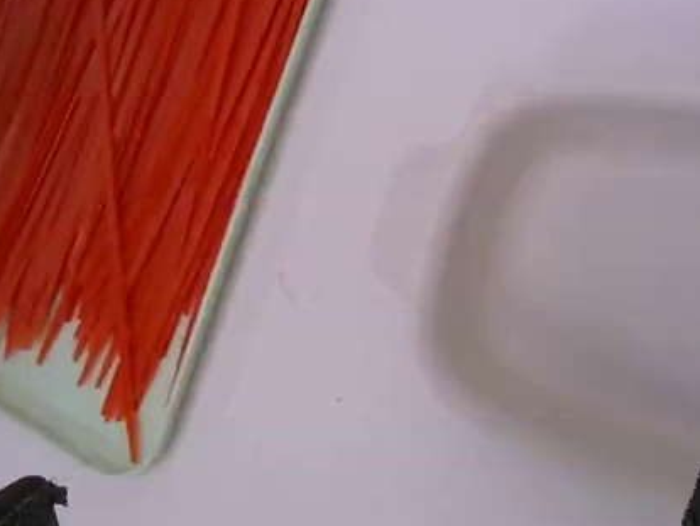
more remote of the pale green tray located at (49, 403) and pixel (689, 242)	pale green tray located at (49, 403)
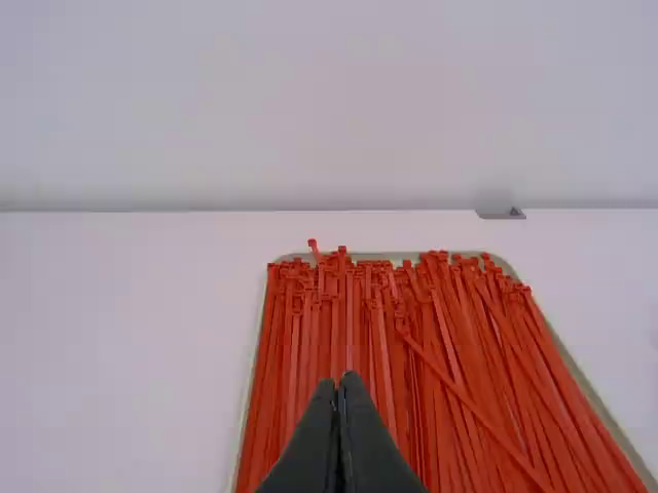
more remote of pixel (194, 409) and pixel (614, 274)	pixel (614, 274)
